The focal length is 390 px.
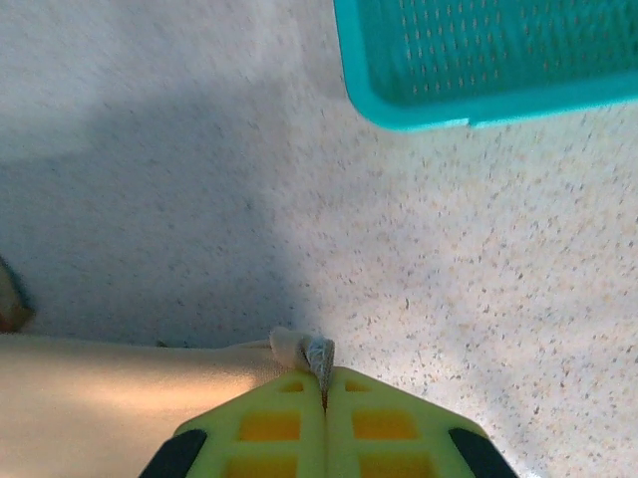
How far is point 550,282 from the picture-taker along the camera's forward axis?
28.6 centimetres

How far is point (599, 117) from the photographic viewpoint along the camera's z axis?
0.290 meters

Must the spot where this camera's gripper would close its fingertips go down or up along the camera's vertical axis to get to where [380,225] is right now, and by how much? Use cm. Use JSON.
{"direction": "up", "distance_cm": 4.9}

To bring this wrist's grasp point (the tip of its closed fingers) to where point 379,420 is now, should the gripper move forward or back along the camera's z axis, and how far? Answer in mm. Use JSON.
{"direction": "back", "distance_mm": 22}

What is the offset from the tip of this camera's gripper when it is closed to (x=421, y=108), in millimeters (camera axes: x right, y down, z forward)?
(53, -107, 116)

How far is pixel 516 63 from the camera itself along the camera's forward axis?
301 millimetres

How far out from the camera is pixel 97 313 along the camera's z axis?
347mm

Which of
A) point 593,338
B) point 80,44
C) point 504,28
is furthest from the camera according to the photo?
point 80,44

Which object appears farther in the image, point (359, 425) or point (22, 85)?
point (22, 85)

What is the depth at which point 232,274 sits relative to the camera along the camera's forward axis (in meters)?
0.328

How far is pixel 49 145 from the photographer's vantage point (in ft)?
1.215

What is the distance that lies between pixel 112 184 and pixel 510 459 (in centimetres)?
39.8

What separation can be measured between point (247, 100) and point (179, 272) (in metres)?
0.161

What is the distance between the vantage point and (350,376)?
0.274ft

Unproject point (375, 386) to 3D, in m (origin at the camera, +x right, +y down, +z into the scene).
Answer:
(0.011, 0.029, 0.079)

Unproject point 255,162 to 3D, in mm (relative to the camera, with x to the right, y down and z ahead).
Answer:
(-55, -69, 333)

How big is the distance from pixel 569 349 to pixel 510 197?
11.8 centimetres

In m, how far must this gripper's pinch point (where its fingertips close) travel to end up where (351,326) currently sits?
0.219

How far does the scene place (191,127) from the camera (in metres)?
0.346

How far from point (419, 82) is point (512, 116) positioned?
0.127m

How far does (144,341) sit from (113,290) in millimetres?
54

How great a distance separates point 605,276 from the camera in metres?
0.280

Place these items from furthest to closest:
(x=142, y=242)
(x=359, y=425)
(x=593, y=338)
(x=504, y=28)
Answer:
1. (x=142, y=242)
2. (x=504, y=28)
3. (x=593, y=338)
4. (x=359, y=425)

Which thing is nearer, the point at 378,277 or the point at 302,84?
the point at 378,277

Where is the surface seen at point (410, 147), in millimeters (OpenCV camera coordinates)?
(72, -76, 312)

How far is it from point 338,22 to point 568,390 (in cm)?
29.2

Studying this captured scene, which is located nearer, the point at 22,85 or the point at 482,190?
the point at 482,190
